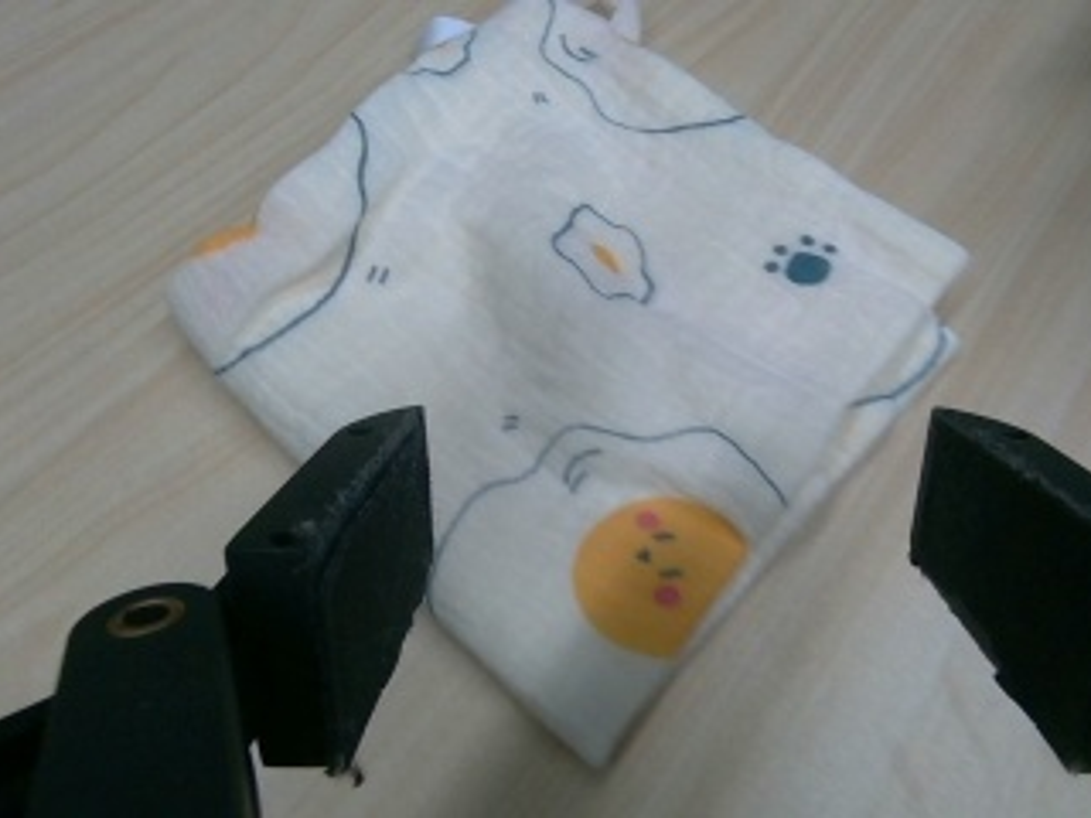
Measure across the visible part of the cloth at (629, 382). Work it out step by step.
Real size ≈ 14.9 cm
Opposite edges: (334, 133), (795, 523)
Size in the image = sqrt((795 - 334)^2 + (523 - 133)^2) = 604 px
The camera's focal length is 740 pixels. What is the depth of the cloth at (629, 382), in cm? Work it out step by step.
Depth = focal length * real size / size in the image = 740 * 14.9 / 604 = 18.3 cm
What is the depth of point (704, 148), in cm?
20.0
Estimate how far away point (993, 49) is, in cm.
25.1
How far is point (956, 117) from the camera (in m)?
0.23
